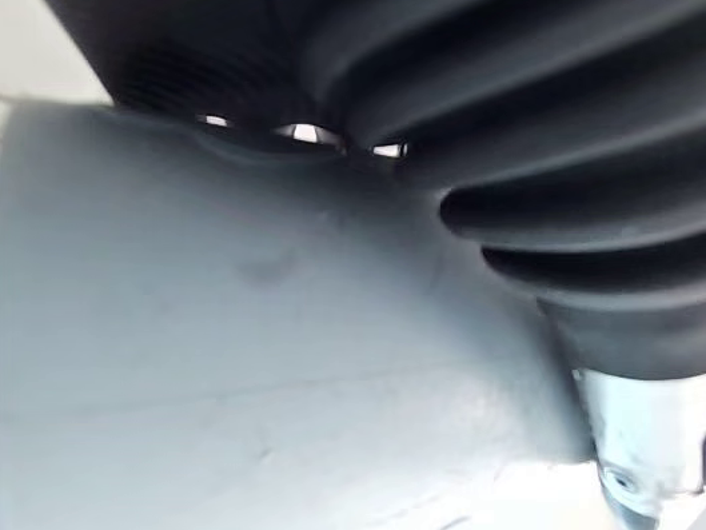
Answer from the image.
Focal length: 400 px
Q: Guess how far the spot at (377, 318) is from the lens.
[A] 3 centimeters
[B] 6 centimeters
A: [B] 6 centimeters
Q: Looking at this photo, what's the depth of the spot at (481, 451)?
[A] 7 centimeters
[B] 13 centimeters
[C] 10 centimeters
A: [A] 7 centimeters
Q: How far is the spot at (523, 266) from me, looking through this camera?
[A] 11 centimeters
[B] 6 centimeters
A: [B] 6 centimeters
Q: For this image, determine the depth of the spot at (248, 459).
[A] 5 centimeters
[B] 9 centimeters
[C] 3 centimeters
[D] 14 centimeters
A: [A] 5 centimeters
